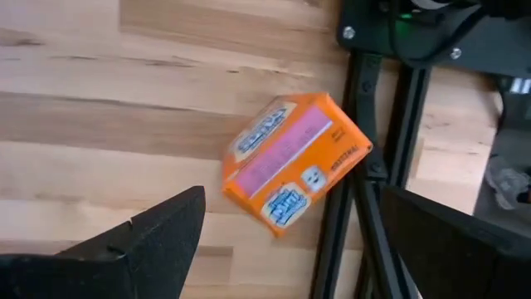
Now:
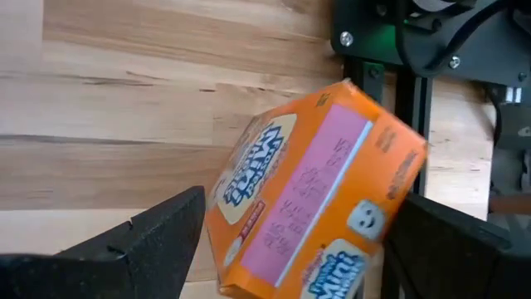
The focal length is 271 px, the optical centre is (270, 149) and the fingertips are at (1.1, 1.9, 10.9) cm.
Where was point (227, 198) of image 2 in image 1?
[240, 147]
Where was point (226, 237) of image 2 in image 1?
[232, 168]
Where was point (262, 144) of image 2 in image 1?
[272, 118]
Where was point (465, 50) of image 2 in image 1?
[467, 42]
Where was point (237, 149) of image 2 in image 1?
[257, 118]
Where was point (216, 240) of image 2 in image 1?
[226, 169]
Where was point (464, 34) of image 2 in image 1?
[464, 28]
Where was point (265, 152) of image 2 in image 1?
[271, 123]
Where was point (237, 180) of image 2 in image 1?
[250, 137]
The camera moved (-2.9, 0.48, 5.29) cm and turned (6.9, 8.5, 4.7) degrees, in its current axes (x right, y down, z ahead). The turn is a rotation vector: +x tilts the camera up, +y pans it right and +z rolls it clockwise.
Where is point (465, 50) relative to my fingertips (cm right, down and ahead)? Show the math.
Same point in image 1: (467, 42)
Lens distortion: small
Corrected for the turn = (467, 42) rotated by (-6.9, -8.5, -4.7) degrees = (398, 73)
Shift in x = 398 - 465 = -67 px
Pixels from centre = 398 - 270 = 128 px
Depth = (focal length * move right - pixels from centre * move ahead) / shift = (271 * (-2.9) - 128 * 5.29) / (-67) = (-785.9 - 677.12) / (-67) = -1463.02 / (-67) = 21.8 cm
Right of the camera ~ 15.8 cm
Down from the camera ~ -8.1 cm
From the fingertips = (right, down, depth) - fingertips = (15.8, -8.1, 21.8) - (1.1, 1.9, 10.9) = (14.7, -10.0, 10.9) cm
If I closed now, would that point be between the fingertips? no
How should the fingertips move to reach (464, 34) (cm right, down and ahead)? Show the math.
Same point in image 1: (464, 28)
Lens distortion: small
Corrected for the turn = (464, 28) rotated by (-6.9, -8.5, -4.7) degrees = (394, 62)
Shift in x = 394 - 464 = -70 px
Pixels from centre = 394 - 270 = 124 px
Depth = (focal length * move right - pixels from centre * move ahead) / shift = (271 * (-2.9) - 124 * 5.29) / (-70) = (-785.9 - 655.96) / (-70) = -1441.86 / (-70) = 20.6 cm
Right of the camera ~ 14.9 cm
Down from the camera ~ -8.9 cm
From the fingertips = (right, down, depth) - fingertips = (14.9, -8.9, 20.6) - (1.1, 1.9, 10.9) = (13.8, -10.8, 9.7) cm
If I closed now, would that point be between the fingertips? no
